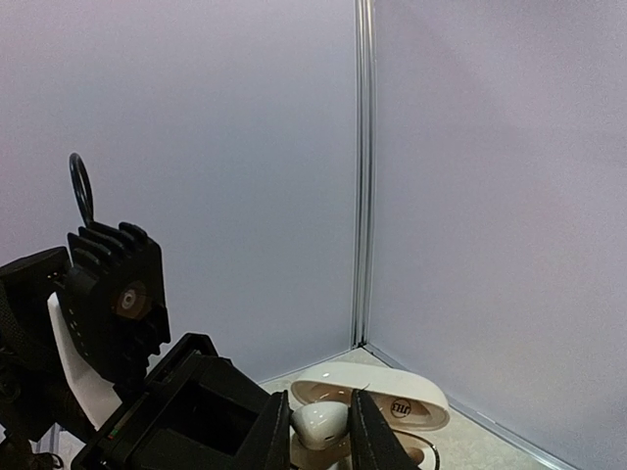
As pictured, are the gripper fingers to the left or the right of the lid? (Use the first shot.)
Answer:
left
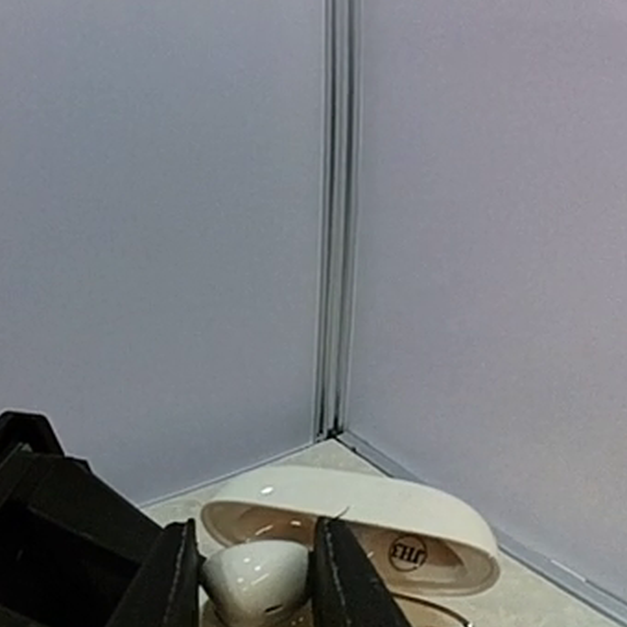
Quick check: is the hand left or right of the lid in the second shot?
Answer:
left
